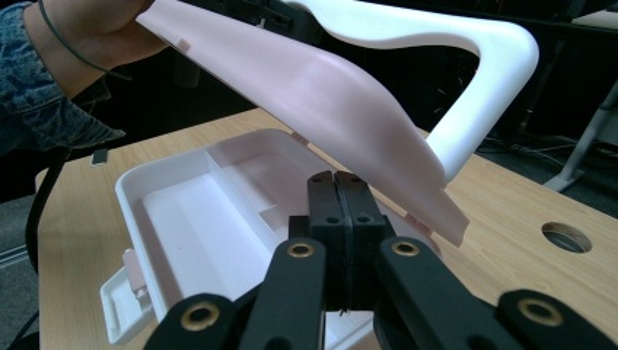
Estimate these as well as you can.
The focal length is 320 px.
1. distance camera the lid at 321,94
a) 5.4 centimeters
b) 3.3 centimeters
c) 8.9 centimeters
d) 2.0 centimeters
c)
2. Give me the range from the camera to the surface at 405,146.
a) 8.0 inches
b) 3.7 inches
b)
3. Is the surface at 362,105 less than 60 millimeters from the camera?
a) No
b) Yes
a)
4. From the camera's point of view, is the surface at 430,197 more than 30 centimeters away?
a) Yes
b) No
b)
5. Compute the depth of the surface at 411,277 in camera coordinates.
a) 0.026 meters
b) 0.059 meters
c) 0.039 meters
b)
